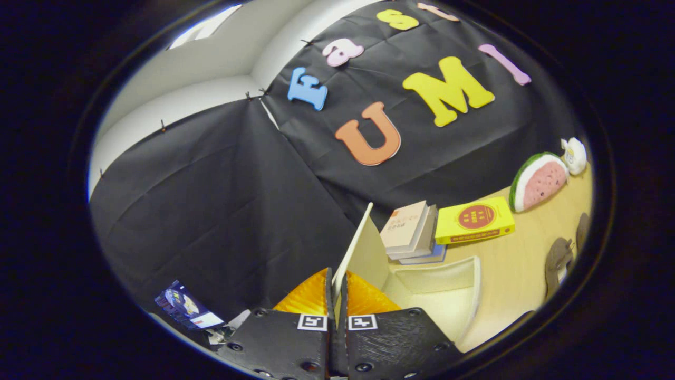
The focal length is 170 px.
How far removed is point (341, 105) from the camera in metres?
0.810

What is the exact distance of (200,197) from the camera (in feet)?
2.052

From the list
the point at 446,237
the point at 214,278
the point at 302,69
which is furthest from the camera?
the point at 302,69

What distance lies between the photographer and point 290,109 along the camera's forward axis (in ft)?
3.198

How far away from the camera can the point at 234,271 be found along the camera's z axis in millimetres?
625

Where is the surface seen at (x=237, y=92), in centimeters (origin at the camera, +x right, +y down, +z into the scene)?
(-92.4, -100.8, 100.2)

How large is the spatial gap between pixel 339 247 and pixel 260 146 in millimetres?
836

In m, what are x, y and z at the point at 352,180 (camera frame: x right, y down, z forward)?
(0.055, -0.079, 0.979)

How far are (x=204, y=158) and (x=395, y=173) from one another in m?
1.048

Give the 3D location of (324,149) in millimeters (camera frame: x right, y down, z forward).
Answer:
(-109, -294, 979)

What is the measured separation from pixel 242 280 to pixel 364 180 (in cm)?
91.8

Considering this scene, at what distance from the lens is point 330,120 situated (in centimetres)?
88.6

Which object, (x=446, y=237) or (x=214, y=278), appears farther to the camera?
(x=214, y=278)

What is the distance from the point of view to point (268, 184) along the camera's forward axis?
866 mm

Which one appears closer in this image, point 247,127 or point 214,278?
point 214,278

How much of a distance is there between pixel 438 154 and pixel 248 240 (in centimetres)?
103.8

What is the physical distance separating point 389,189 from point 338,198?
0.339m

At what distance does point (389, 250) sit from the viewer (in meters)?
0.545

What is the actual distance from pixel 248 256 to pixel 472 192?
1178 millimetres

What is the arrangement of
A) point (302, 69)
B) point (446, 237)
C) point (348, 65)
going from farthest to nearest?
point (302, 69) → point (348, 65) → point (446, 237)

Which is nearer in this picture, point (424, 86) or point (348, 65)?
point (424, 86)

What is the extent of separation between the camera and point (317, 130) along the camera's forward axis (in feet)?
3.147

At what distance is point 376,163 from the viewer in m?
0.877
